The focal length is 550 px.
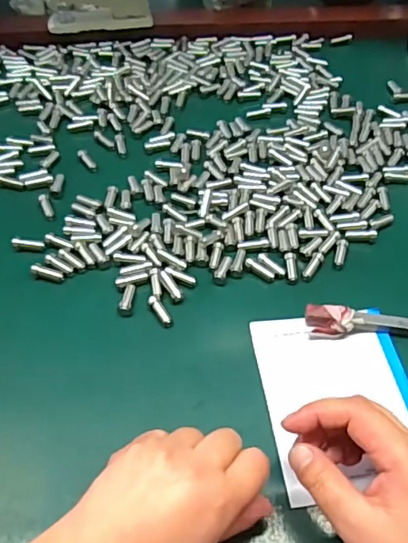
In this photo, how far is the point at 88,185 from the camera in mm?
533

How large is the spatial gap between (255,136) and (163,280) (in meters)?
0.22

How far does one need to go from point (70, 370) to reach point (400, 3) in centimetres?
69.4

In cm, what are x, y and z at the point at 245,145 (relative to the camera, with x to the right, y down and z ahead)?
(4.3, -13.1, 56.5)

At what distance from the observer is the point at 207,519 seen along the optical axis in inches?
10.75

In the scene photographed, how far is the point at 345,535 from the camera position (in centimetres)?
28.3

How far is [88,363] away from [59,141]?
10.45 inches

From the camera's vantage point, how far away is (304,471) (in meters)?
0.30

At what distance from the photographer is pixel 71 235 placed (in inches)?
19.01

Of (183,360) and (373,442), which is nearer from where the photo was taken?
(373,442)

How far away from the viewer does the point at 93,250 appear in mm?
472

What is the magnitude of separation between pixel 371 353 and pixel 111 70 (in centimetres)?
45.2

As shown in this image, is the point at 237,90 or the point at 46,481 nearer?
the point at 46,481

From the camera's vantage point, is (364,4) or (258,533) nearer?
(258,533)

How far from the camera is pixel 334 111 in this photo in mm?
610

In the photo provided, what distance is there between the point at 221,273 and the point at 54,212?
17.1 centimetres

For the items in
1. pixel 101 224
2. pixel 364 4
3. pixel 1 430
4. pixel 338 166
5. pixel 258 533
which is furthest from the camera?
pixel 364 4

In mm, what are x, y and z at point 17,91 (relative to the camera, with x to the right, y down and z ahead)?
(-213, -206, 632)

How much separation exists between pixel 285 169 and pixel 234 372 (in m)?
0.23

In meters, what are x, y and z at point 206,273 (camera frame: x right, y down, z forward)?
(0.003, 0.001, 0.459)

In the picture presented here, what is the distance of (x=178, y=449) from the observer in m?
0.29

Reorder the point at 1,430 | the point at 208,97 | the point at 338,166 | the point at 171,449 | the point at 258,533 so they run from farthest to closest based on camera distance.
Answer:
the point at 208,97
the point at 338,166
the point at 1,430
the point at 258,533
the point at 171,449

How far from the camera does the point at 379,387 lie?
391 millimetres
